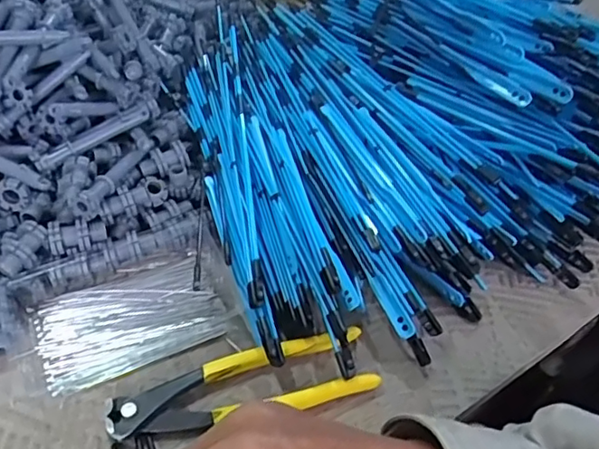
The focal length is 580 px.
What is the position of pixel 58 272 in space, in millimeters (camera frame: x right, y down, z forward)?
(-172, 35, 416)

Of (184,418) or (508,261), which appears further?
(508,261)

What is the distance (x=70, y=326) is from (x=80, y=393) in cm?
5.1

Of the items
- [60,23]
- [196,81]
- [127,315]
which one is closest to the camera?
[127,315]

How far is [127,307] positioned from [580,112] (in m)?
0.35

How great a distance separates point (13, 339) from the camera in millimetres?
390

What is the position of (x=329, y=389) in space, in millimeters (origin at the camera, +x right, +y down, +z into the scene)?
(19, 102, 362)

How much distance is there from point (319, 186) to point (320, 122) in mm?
59

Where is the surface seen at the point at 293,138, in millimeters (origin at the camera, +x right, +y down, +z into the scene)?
(-5, -68, 461)

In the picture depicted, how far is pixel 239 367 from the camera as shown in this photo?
1.233 ft

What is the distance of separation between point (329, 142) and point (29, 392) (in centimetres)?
27.2

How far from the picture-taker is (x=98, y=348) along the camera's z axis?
0.40m

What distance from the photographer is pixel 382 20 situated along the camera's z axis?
0.50 m

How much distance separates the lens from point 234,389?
378 millimetres

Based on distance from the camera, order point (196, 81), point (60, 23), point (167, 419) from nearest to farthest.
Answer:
point (167, 419), point (60, 23), point (196, 81)

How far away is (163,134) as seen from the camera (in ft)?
1.58

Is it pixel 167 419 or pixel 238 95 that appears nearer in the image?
pixel 167 419

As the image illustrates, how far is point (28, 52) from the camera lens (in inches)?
16.98

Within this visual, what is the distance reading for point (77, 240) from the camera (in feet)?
1.36

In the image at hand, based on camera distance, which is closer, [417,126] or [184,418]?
[184,418]

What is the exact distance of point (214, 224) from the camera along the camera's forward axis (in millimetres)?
439

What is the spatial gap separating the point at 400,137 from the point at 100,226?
9.19 inches

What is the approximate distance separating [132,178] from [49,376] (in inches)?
6.23
